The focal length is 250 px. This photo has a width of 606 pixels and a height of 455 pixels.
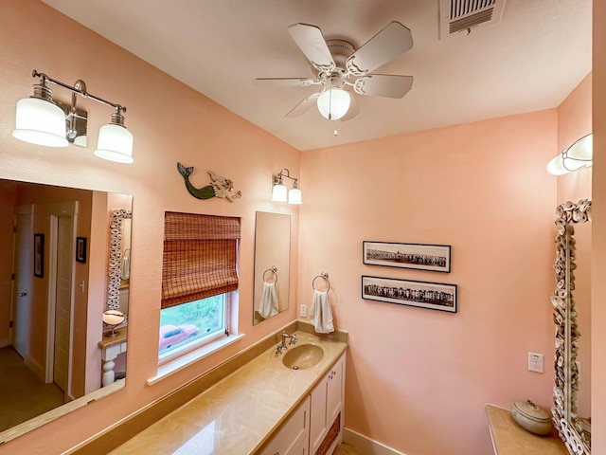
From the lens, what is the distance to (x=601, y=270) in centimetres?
66

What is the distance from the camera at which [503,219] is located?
173 centimetres

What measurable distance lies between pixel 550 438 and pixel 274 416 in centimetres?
165

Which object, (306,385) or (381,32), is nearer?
(381,32)

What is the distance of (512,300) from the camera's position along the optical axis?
1692 millimetres

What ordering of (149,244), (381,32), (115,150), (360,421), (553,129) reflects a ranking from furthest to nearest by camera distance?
(360,421), (553,129), (149,244), (115,150), (381,32)

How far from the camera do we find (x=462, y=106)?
5.35 feet

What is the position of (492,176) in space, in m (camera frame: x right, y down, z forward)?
(1.34, -0.36, 1.77)

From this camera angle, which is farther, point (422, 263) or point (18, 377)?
point (422, 263)

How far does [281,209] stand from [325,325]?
113cm

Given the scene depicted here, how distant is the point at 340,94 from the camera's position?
43.2 inches

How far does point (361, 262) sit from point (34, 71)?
2175 millimetres

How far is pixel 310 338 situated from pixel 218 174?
1.68 meters

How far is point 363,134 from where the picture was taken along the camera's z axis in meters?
2.11

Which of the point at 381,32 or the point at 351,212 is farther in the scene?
the point at 351,212

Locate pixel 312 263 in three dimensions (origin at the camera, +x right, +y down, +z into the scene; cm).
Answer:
(10, 35, 247)

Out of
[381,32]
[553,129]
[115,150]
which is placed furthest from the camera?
[553,129]

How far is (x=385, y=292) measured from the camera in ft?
6.89

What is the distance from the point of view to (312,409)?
1677mm

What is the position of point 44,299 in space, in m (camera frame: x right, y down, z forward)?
(-1.03, 0.29, 1.00)

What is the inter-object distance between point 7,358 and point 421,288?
89.2 inches

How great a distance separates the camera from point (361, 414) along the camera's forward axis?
86.8 inches

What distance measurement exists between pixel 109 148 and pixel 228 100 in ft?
2.91
